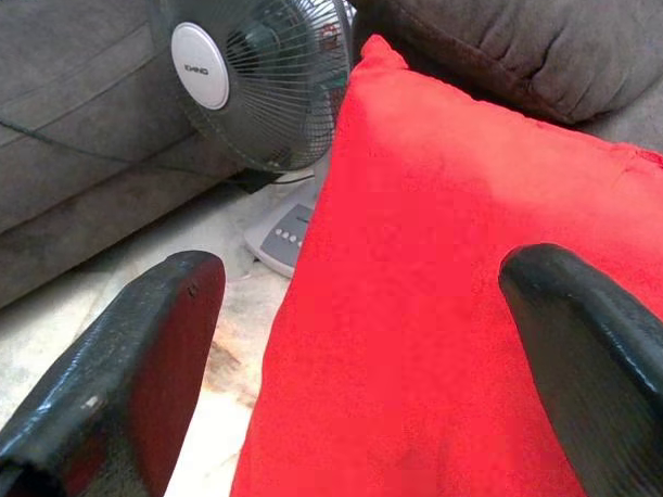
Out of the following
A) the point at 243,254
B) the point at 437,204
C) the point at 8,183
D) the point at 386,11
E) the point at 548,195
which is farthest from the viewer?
the point at 243,254

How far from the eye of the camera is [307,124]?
0.53 m

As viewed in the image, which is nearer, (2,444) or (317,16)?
(2,444)

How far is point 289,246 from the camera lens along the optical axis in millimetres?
752

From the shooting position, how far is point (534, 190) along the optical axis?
0.681 ft

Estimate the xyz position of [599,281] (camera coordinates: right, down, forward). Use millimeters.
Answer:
(47, 6, 75)

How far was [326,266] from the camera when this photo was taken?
0.29m

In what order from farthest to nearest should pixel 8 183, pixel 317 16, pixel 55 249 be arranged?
pixel 55 249, pixel 8 183, pixel 317 16

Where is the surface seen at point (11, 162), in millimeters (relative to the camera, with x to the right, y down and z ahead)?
(-417, -112, 570)

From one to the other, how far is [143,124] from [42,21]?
0.586 feet

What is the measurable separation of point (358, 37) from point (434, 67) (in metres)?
0.10

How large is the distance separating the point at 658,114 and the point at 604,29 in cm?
7.8

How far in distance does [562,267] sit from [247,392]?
59.7 centimetres

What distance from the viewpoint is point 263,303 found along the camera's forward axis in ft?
2.39

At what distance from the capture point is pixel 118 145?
2.131ft

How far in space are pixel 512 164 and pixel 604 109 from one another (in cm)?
12.8

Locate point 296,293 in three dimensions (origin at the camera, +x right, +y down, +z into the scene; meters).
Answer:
(-0.024, 0.032, 0.310)

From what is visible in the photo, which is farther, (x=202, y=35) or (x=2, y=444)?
(x=202, y=35)

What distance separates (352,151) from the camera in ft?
0.93

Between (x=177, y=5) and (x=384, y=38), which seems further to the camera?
(x=177, y=5)

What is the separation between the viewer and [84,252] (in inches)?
28.85

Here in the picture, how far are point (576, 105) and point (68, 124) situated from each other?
23.89 inches

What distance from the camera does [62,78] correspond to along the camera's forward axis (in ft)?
1.90
